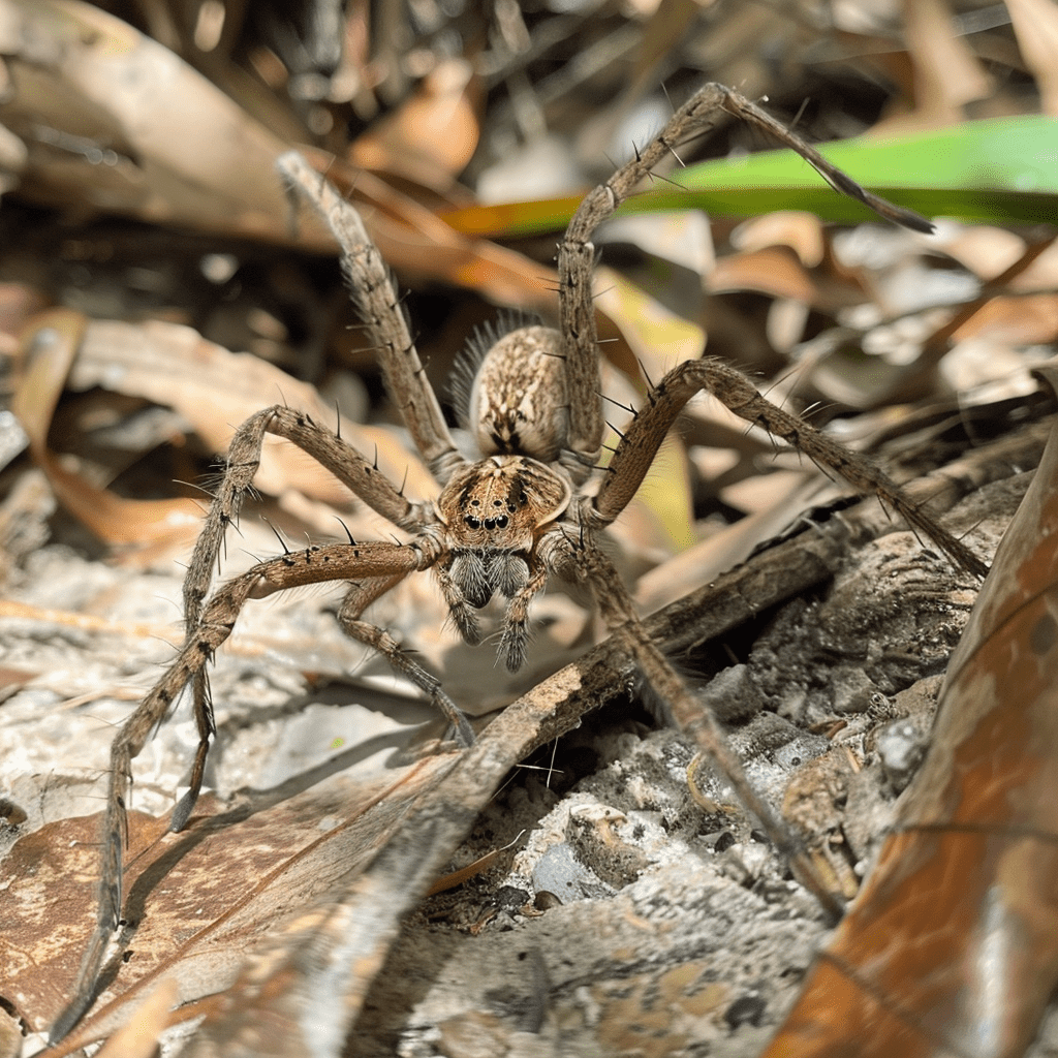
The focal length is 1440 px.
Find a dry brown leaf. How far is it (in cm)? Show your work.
Position in the image: (193, 890)
Edge pixels: (6, 963), (447, 766)
Apparent size = √((447 - 6)² + (963 - 766)²) = 483 px
Physical size ≈ 3.1 cm
Distance = focal length × physical size / apparent size = 1440 × 3.1 / 483 = 9.2 cm
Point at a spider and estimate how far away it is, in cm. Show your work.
Position in the image: (483, 499)
Edge pixels: (53, 1032), (868, 195)
Apparent size = √((868 - 53)² + (1032 - 195)²) = 1168 px
Physical size ≈ 9.3 cm
Distance = focal length × physical size / apparent size = 1440 × 9.3 / 1168 = 11.5 cm
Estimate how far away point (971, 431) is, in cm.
11.4
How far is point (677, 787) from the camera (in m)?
0.095
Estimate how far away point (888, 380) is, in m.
0.133
